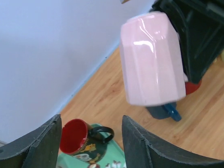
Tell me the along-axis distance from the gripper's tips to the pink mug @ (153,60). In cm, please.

about 9.0 centimetres

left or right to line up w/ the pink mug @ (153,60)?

right

